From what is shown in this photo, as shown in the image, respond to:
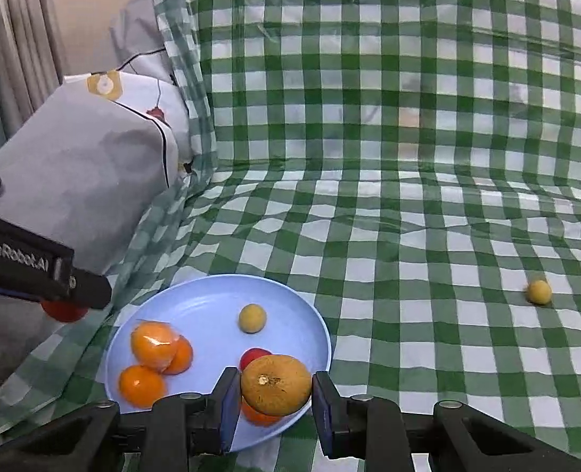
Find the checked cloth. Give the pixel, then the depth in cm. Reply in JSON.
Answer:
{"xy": [441, 169], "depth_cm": 59.5}

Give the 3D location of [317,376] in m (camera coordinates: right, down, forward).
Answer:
(0.009, 0.046, 0.125)

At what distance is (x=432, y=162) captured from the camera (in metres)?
0.60

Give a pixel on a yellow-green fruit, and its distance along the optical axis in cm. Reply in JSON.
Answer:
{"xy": [252, 318], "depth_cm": 35.3}

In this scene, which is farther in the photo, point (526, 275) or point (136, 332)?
point (526, 275)

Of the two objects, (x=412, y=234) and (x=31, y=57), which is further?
(x=31, y=57)

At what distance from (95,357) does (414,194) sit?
17.61 inches

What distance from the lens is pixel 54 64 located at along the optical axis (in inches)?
33.01

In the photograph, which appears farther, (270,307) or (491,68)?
(491,68)

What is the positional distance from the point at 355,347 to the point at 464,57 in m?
0.47

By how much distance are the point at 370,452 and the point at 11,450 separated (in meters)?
0.07

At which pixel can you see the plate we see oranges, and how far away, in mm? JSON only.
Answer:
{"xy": [156, 347], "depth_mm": 284}

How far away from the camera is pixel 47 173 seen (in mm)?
377

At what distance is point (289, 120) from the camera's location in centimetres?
62.2

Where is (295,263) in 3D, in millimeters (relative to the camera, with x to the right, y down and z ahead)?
(5, 31, 444)

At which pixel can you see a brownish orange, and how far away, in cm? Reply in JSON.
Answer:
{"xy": [277, 384], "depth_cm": 12.6}

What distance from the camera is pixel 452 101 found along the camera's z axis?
1.832ft

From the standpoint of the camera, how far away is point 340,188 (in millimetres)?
567

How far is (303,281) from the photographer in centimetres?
42.4

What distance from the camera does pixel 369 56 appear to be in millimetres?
556

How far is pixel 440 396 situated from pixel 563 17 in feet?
1.98
